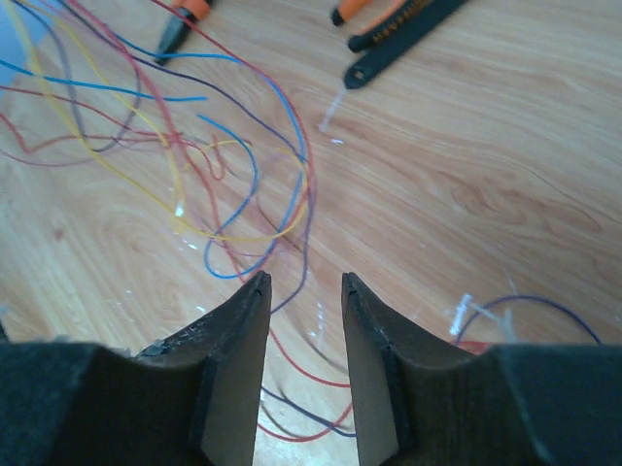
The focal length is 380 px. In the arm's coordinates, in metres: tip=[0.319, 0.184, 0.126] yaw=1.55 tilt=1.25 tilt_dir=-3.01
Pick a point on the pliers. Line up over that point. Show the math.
Pliers: at (409, 19)
Spot straight below the gripper: (370, 315)
Offset right in the picture ≈ 0.048 m
Offset up in the picture ≈ 0.224 m
Picture right, in the arm's axes = (cos(yaw), sin(yaw)) = (cos(1.55), sin(1.55)) = (0.021, 1.000)
Picture up, in the arm's axes = (-sin(yaw), cos(yaw)) = (-1.000, 0.021)
Move = offset right * picture right + offset up * picture up = 0.048 * (0.021, 1.000) + 0.224 * (-1.000, 0.021) = (-0.223, 0.053) m
Goal = tip + move = (0.319, 0.184) + (-0.223, 0.053) = (0.096, 0.237) m
Distance to move = sqrt((-0.223)^2 + 0.053^2) = 0.229 m
Already lined up (within 0.02 m)? 0.229 >= 0.02, so no
